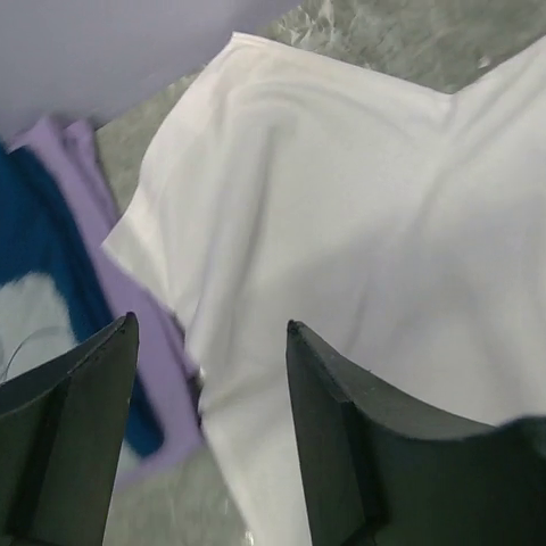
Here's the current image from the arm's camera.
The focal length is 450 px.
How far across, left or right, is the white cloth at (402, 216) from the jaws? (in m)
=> From here, 0.108 metres right.
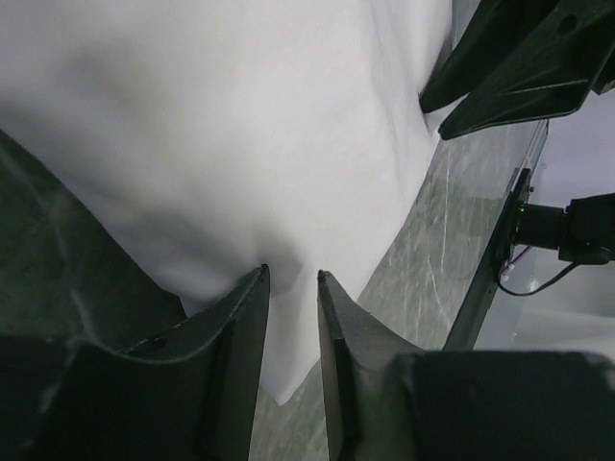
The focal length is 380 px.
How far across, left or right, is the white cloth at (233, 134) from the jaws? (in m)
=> From here, 0.018 metres left.
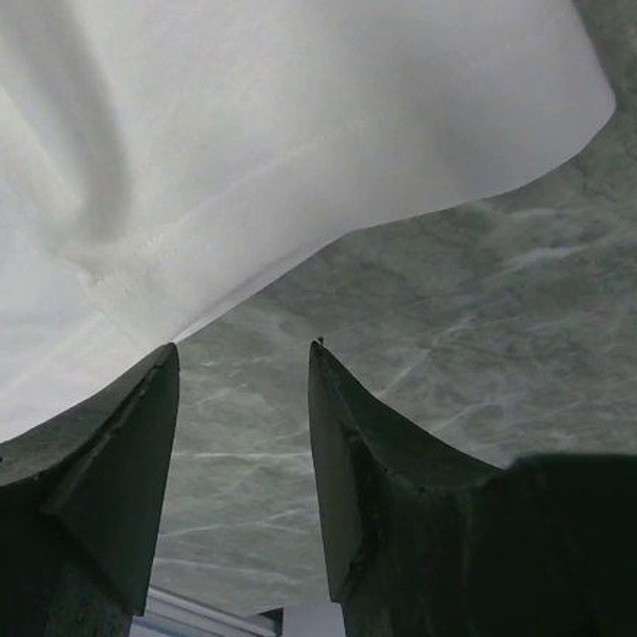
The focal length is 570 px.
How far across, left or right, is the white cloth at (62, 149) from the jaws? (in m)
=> From here, 0.045 metres left.
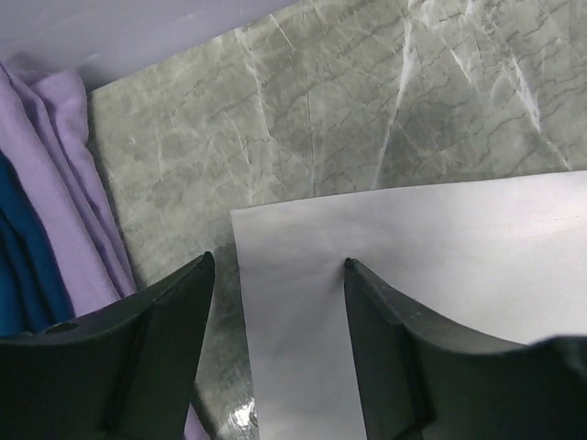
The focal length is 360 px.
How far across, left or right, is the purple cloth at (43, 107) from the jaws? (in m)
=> From here, 0.095 metres left.
